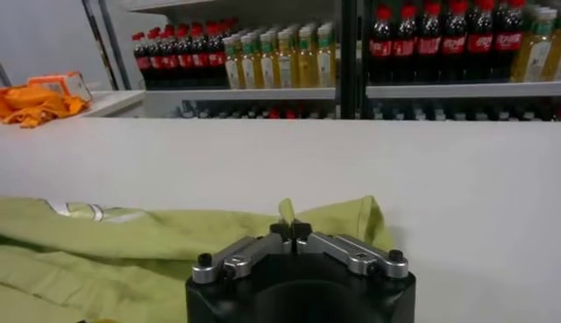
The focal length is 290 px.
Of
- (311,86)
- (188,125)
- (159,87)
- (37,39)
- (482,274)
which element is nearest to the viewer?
(482,274)

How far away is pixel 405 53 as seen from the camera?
93.1 cm

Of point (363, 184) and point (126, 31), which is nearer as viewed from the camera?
point (363, 184)

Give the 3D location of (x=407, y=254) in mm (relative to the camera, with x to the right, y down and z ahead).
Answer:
(113, 82, 265)

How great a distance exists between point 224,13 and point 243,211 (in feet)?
4.199

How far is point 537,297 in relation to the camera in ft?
0.713

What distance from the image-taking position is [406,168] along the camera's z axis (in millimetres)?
390

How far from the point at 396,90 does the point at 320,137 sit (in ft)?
1.905

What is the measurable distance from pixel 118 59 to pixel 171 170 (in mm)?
1886

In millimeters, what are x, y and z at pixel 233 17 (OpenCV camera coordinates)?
(-229, -676, 1326)

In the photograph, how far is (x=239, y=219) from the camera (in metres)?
0.304

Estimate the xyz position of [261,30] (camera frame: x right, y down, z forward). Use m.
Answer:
(-0.088, -0.538, 1.161)

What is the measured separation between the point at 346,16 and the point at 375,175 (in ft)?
2.082

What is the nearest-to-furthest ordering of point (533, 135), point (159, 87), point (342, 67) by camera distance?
point (533, 135) → point (342, 67) → point (159, 87)

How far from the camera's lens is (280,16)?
1274 mm

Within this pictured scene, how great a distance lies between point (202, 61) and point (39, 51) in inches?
71.77

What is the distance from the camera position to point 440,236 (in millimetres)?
280

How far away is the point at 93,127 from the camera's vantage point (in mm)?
679

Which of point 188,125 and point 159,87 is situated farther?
point 159,87

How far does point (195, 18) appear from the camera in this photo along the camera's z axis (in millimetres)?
1399

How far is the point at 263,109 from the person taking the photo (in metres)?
1.351

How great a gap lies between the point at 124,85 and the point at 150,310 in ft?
7.103

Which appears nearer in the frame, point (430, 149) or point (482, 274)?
point (482, 274)
